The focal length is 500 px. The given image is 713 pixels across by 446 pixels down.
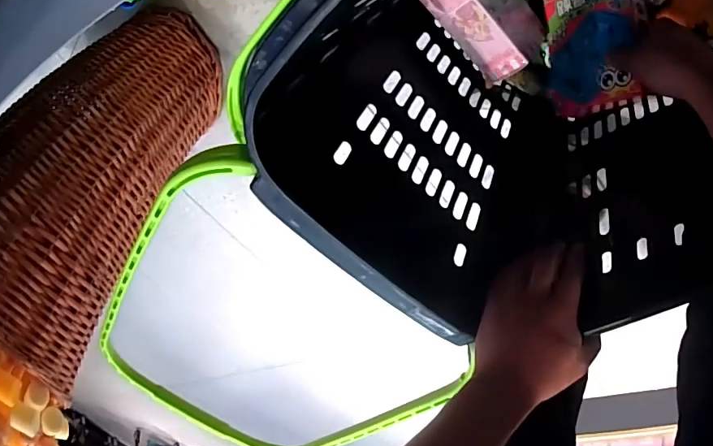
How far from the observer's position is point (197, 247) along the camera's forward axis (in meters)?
1.351

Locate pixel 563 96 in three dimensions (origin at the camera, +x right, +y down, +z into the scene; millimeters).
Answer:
(216, -146, 507)

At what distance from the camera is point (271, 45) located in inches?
12.67

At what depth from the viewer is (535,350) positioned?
0.363 m

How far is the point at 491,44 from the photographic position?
50.1cm

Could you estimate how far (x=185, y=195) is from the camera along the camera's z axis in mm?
1194

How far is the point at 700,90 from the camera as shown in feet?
0.985

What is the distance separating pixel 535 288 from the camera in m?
0.401

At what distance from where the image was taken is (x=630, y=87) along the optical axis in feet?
1.385

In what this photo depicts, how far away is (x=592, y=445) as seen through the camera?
45.92 inches
